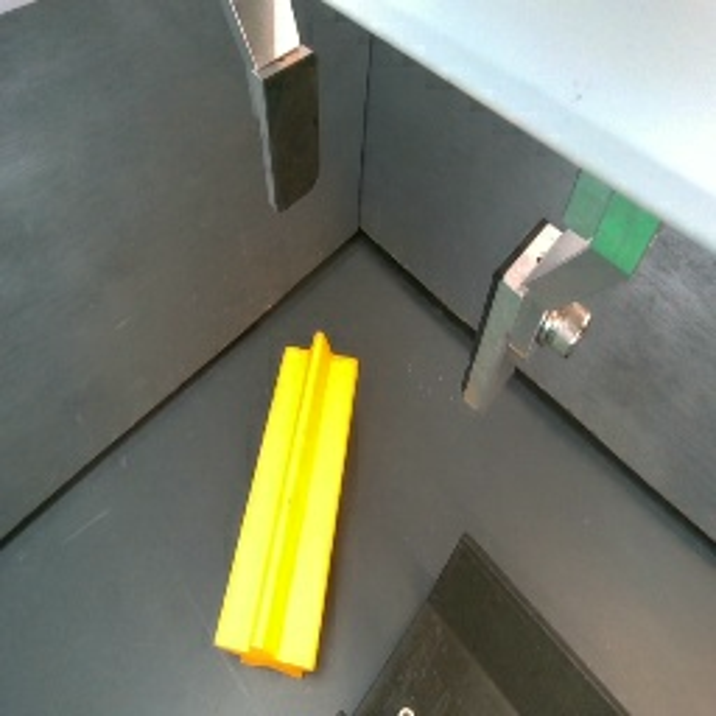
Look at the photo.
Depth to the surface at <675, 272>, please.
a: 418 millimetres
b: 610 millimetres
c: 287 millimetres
c
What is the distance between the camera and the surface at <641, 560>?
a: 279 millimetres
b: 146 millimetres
a
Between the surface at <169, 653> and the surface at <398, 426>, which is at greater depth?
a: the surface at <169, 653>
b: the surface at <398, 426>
b
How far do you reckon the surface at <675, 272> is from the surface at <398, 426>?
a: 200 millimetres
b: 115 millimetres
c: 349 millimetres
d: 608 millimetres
a
